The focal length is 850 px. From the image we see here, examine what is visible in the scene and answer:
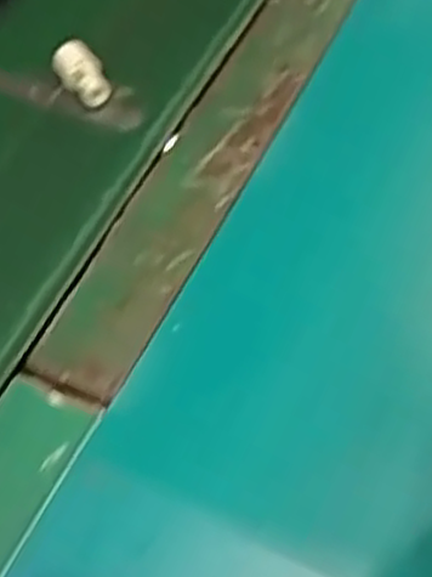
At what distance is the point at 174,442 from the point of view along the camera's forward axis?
385 millimetres

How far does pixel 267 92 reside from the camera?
19.15 inches

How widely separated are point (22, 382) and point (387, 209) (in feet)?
0.70

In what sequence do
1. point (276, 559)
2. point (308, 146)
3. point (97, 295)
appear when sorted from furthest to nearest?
point (308, 146) > point (97, 295) > point (276, 559)

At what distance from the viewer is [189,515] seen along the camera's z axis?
1.213 feet

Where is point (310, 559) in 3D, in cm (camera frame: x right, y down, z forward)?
(4.2, 12.0, 36.6)

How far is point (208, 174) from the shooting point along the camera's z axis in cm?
45.8

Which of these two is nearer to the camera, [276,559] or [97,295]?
[276,559]

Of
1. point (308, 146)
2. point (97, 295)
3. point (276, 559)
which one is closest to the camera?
point (276, 559)

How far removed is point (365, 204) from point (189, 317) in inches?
4.76

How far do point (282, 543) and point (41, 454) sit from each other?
11.5cm

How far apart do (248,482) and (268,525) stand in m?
0.02

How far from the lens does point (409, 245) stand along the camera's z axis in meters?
0.46

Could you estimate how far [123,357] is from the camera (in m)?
0.40

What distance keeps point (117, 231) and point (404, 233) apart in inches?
6.11

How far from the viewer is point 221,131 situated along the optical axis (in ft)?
1.57

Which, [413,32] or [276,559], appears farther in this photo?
[413,32]

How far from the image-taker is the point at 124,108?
50.1 cm

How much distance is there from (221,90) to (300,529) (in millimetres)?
255

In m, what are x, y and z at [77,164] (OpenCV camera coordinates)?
(-0.078, -0.070, 0.496)

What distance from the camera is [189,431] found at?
1.278 ft

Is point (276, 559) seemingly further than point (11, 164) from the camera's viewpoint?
No

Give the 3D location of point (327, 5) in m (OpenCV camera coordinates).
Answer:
(0.068, -0.170, 0.525)
